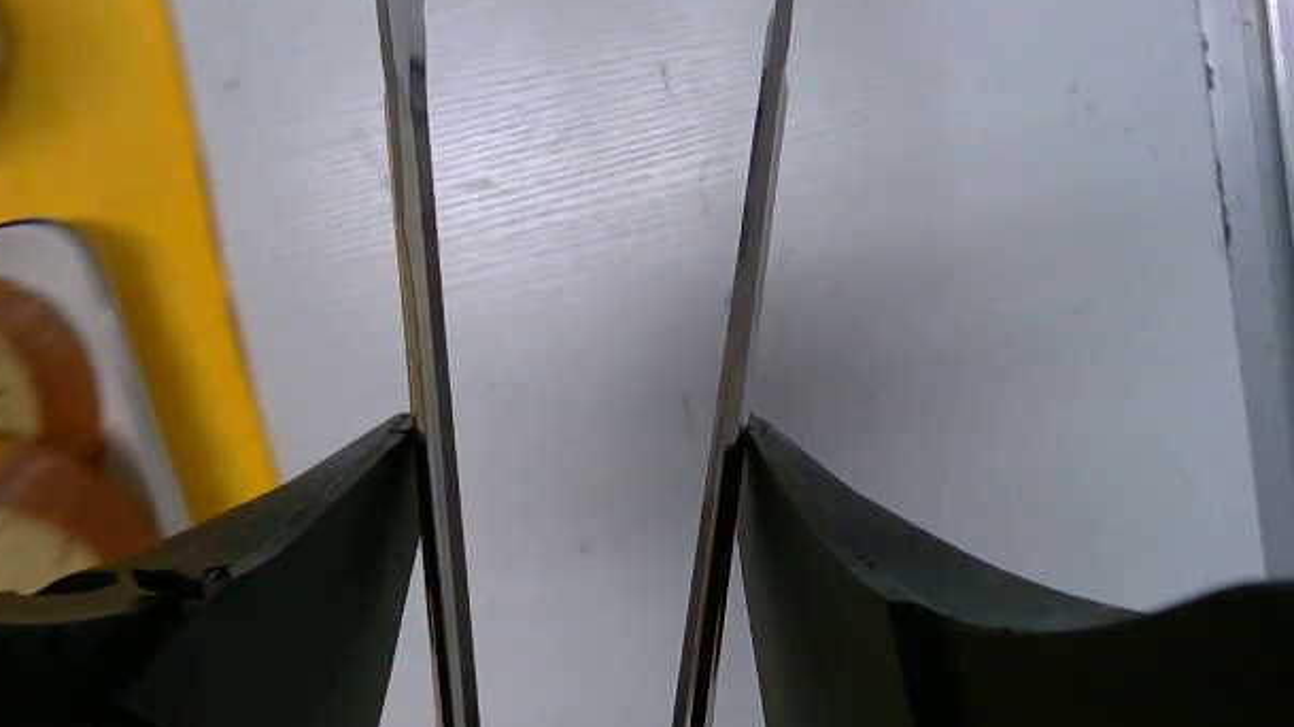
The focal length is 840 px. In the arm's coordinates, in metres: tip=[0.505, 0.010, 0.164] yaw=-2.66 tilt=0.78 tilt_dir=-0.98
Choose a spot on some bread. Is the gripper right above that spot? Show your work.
Bread: at (11, 364)
Where the gripper would land: (644, 343)
Offset right in the picture: about -0.213 m
Offset up in the picture: about -0.007 m
Picture right, in the arm's axes = (cos(yaw), sin(yaw)) = (cos(-2.66), sin(-2.66)) = (-0.886, -0.463)
Picture up, in the arm's axes = (-sin(yaw), cos(yaw)) = (0.463, -0.886)
Move = offset right * picture right + offset up * picture up = -0.213 * (-0.886, -0.463) + (-0.007) * (0.463, -0.886) = (0.185, 0.105) m
New position = tip + move = (0.505, 0.010) + (0.185, 0.105) = (0.690, 0.115) m
Distance to move = sqrt(0.185^2 + 0.105^2) = 0.213 m
Lined up (within 0.02 m)? 0.213 >= 0.02, so no
